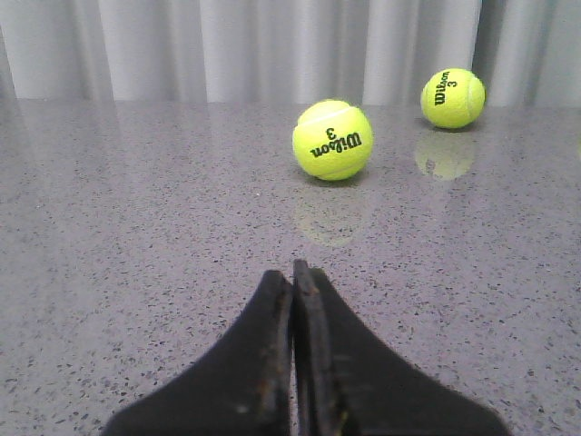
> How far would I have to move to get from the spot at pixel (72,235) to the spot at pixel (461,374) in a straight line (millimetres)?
I'd say 256 millimetres.
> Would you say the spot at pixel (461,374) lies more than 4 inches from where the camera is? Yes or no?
Yes
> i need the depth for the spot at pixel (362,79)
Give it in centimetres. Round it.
Depth: 64 centimetres.
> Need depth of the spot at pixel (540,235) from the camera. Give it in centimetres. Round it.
The camera is 30 centimetres from the spot at pixel (540,235).
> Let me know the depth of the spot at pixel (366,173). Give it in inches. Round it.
16 inches or so.
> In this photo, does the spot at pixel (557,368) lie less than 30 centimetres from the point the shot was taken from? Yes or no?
Yes
